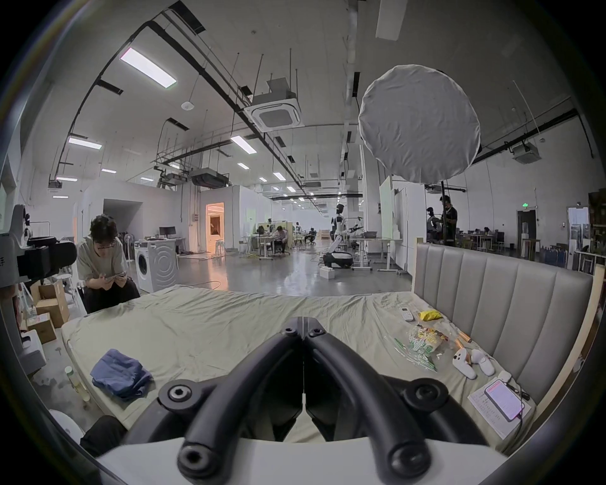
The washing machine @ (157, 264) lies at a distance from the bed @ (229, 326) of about 240 centimetres.
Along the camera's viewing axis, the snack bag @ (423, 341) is 49 centimetres out.
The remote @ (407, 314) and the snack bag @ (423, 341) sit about 32 centimetres from each other.
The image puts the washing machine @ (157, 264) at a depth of 218 centimetres.
